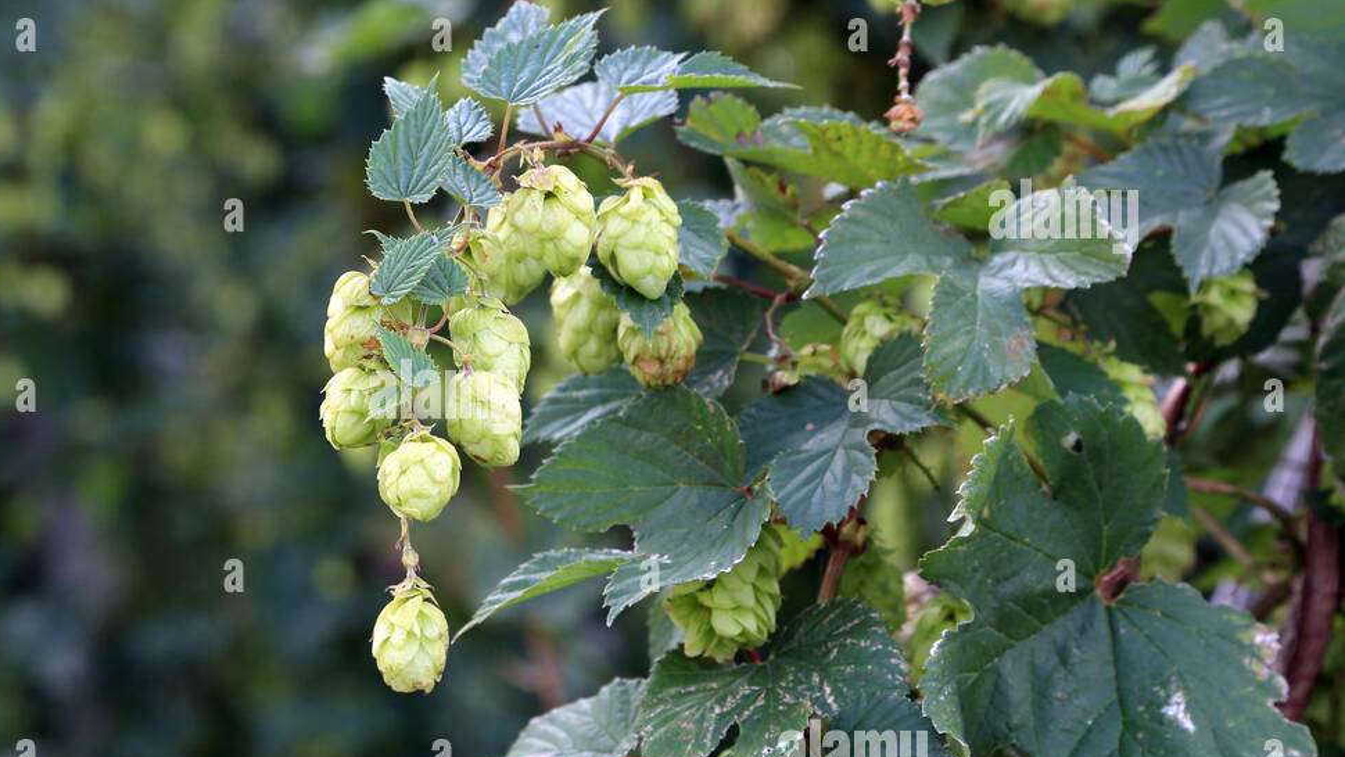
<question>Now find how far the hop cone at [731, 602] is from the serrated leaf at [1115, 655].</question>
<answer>0.102 meters</answer>
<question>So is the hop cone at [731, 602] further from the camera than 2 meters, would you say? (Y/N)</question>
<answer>N</answer>
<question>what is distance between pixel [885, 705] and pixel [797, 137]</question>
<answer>0.170 meters</answer>
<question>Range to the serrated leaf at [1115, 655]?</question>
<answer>0.757 meters</answer>
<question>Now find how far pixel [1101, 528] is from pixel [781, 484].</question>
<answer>0.088 meters</answer>
